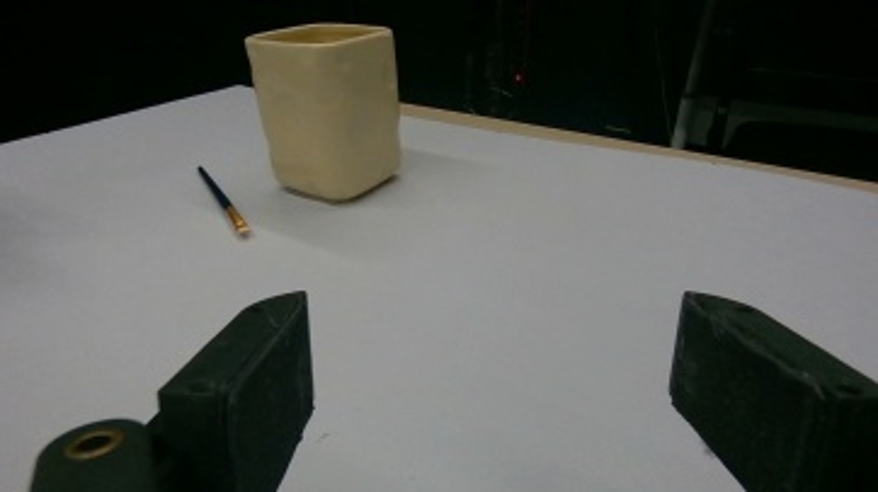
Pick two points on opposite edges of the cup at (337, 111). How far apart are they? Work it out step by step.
True size ≈ 10.0 cm
Opposite edges: (261, 118), (399, 106)
Apparent size = √((399 − 261)² + (118 − 106)²) = 139 px
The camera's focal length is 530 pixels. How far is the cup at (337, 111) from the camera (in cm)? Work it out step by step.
Distance from the camera = focal length × true size ÷ apparent size = 530 × 10.0 ÷ 139 = 38.1 cm
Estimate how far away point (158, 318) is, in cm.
28.0
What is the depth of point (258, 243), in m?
0.35
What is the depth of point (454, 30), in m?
1.59
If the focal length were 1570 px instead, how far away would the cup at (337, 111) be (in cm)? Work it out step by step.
Distance from the camera = focal length × true size ÷ apparent size = 1570 × 10.0 ÷ 139 = 112.9 cm
